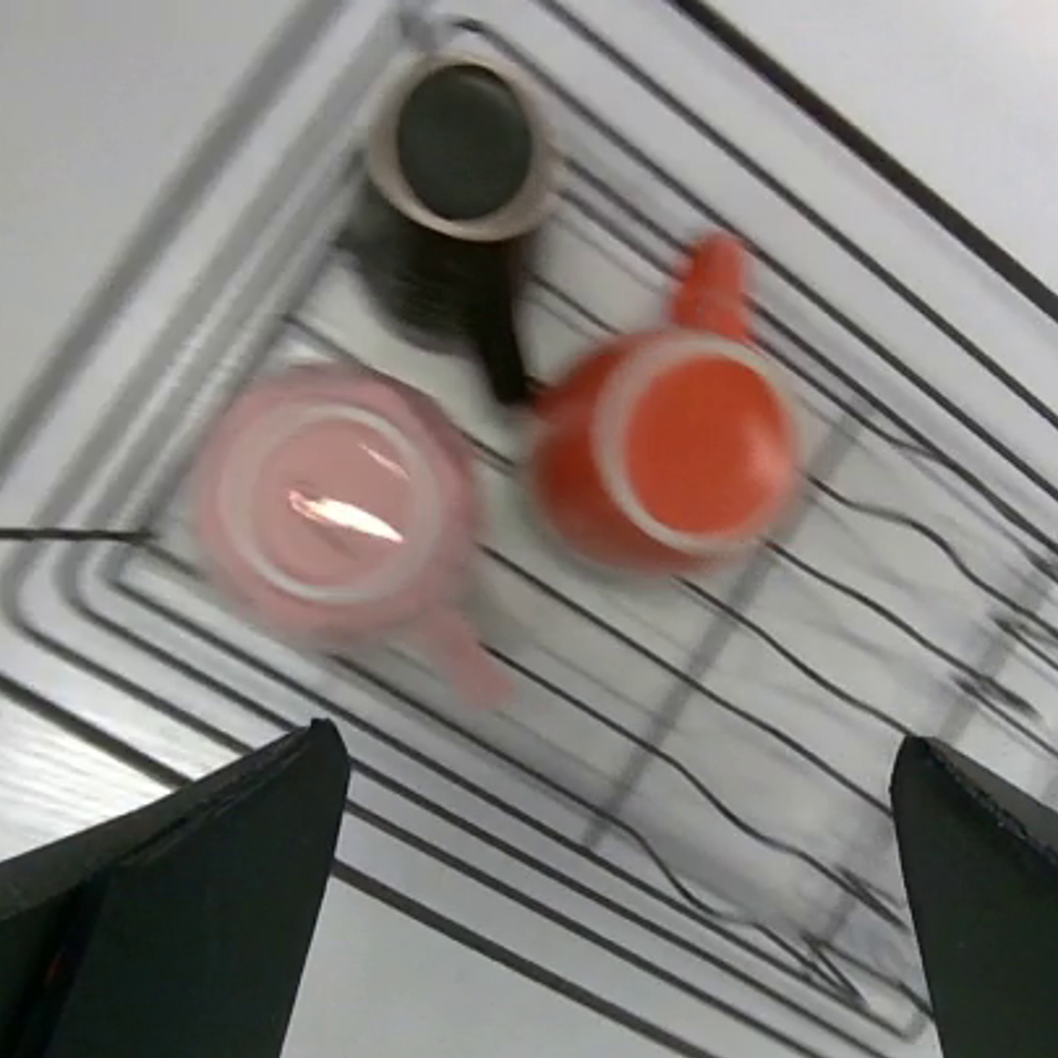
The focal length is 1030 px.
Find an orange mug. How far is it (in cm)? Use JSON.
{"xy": [664, 471], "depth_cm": 27.3}
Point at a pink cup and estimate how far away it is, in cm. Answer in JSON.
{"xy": [338, 508], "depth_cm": 24.3}
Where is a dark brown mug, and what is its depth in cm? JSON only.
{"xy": [461, 144], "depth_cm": 27.2}
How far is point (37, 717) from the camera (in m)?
0.351
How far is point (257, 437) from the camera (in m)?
0.236
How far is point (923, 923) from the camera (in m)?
0.135
